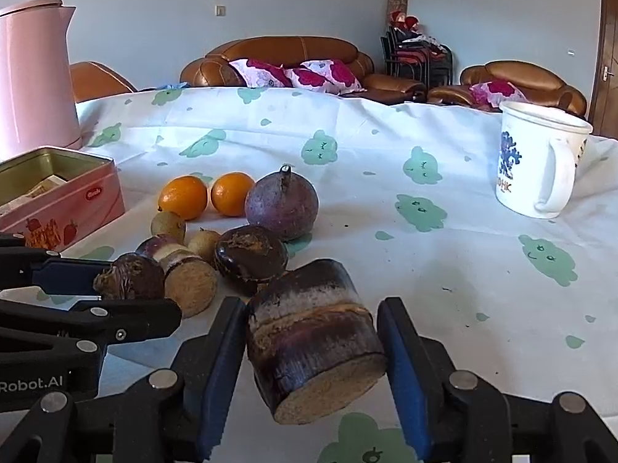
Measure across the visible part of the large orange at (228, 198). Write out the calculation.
Real size ≈ 3.6 cm
Edges: (223, 215), (237, 172)
Size in the image = √((237 − 223)² + (215 − 172)²) = 45 px
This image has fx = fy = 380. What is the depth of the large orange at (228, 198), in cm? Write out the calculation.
Distance = focal length × real size ÷ size in the image = 380 × 3.6 ÷ 45 = 30.4 cm
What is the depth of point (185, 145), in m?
0.469
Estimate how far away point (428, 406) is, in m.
0.068
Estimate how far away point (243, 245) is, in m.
0.218
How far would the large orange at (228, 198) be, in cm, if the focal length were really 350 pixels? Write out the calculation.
Distance = focal length × real size ÷ size in the image = 350 × 3.6 ÷ 45 = 28.0 cm
